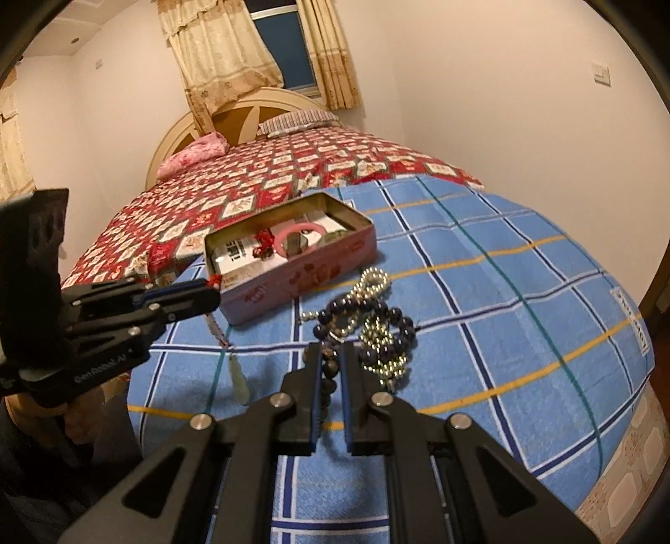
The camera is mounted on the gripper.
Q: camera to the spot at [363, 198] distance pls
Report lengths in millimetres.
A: About 425 mm.
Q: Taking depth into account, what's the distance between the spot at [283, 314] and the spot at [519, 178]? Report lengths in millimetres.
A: About 1456 mm.
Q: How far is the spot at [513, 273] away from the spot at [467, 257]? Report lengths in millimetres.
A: About 61 mm.
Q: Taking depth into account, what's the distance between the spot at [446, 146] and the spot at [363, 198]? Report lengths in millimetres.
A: About 1675 mm.
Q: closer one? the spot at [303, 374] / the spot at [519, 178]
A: The spot at [303, 374].
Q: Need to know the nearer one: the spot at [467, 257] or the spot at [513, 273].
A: The spot at [513, 273].
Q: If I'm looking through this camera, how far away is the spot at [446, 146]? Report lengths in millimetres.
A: About 1570 mm.
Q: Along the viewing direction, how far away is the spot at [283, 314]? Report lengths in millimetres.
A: About 268 mm.
